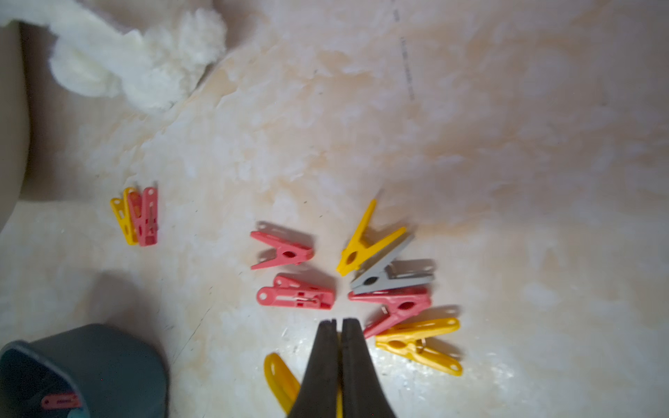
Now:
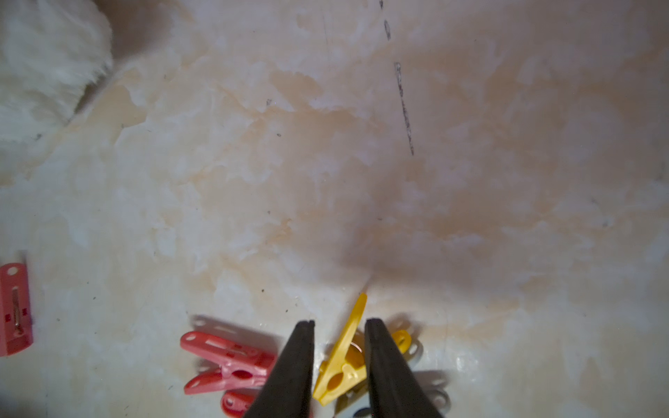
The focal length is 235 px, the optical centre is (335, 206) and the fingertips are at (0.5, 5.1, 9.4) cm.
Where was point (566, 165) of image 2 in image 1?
[527, 99]
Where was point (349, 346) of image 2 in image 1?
[362, 233]
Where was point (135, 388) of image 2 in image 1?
[217, 274]
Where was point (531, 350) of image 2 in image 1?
[500, 242]
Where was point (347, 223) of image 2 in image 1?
[365, 152]
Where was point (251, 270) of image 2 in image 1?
[298, 188]
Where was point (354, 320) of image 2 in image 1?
[366, 217]
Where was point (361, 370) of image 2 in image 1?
[369, 249]
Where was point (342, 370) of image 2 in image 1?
[356, 249]
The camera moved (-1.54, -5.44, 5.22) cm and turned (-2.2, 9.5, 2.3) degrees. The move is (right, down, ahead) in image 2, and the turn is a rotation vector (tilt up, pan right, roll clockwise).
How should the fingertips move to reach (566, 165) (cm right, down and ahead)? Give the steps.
Same point in image 1: (527, 99)
Lens distortion: small
Corrected for the turn = (527, 99) rotated by (2.2, -9.5, -2.3) degrees = (468, 94)
Disparity in x = 468 - 566 = -98 px
Pixels from centre = 468 - 335 = 133 px
Depth = (focal length * move right - pixels from centre * move ahead) / disparity = (235 * (-1.54) - 133 * 5.22) / (-98) = (-361.9 - 694.26) / (-98) = -1056.16 / (-98) = 10.8 cm
Right of the camera = (x - centre x) * depth / focal length = (566 - 335) * 10.8 / 235 = 10.6 cm
Down from the camera = (y - centre y) * depth / focal length = (165 - 206) * 10.8 / 235 = -1.9 cm
From the fingertips = (right, down, depth) - fingertips = (10.6, -1.9, 10.8) - (0.5, 5.1, 9.4) = (10.1, -7.0, 1.4) cm
Between the fingers? no
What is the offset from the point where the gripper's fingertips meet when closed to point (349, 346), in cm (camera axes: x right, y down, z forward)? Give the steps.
Same point in image 1: (362, 233)
Lens distortion: small
Corrected for the turn = (362, 233) rotated by (2.2, -9.5, -2.3) degrees = (324, 223)
Disparity in y = 223 - 346 = -123 px
Pixels from centre = 223 - 206 = 17 px
Depth = (focal length * move down - pixels from centre * move ahead) / disparity = (235 * (-5.44) - 17 * 5.22) / (-123) = (-1278.4 - 88.74) / (-123) = -1367.14 / (-123) = 11.1 cm
Right of the camera ~ 0.7 cm
Down from the camera ~ 6.2 cm
From the fingertips = (right, down, depth) - fingertips = (0.7, 6.2, 11.1) - (0.5, 5.1, 9.4) = (0.2, 1.1, 1.7) cm
Between the fingers? maybe
